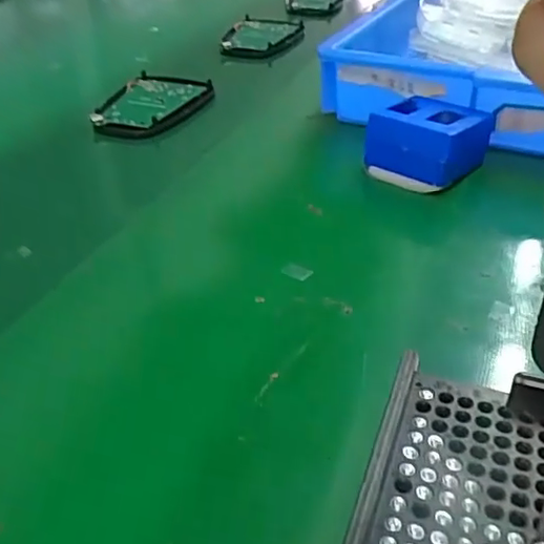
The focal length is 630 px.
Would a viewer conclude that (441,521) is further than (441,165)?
No

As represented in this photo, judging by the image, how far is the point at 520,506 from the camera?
0.16 m

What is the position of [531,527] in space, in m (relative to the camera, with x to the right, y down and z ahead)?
(0.066, 0.065, 0.159)

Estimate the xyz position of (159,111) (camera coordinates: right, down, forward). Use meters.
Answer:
(-0.076, -0.108, 0.427)

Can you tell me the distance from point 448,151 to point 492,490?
0.628ft

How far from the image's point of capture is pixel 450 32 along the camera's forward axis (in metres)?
0.42

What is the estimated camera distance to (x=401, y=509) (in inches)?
6.48

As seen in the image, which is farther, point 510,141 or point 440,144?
point 510,141

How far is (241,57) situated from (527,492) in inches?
18.10

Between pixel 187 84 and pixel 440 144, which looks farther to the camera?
pixel 187 84

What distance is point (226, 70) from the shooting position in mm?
561

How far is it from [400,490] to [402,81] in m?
0.27

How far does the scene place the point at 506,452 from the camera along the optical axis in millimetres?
178

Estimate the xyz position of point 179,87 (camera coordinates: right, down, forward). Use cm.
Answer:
(-6.8, -13.4, 45.8)

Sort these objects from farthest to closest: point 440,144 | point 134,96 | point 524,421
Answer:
1. point 134,96
2. point 440,144
3. point 524,421

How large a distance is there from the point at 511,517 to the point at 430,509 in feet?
0.07

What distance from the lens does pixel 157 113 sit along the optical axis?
425 millimetres

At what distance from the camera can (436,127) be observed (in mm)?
317

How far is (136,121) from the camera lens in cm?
41.2

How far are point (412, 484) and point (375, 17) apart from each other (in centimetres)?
36.1

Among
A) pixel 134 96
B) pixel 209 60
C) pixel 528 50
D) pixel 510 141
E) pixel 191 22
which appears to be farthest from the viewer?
pixel 191 22

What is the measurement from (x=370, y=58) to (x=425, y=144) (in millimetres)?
82

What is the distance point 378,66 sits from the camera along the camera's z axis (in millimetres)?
369
